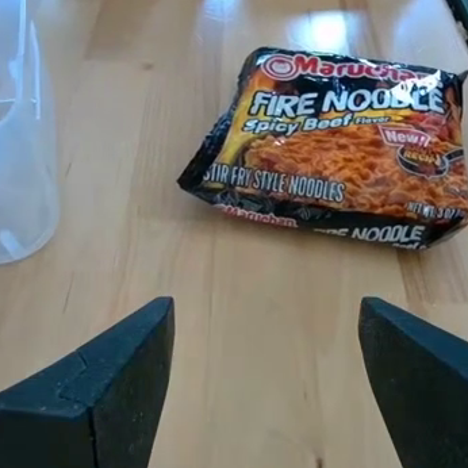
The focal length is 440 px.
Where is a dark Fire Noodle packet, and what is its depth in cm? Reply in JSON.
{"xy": [342, 152], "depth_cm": 21.6}
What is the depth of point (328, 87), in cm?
24.2
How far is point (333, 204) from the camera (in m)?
0.21
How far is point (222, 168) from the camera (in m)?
0.22
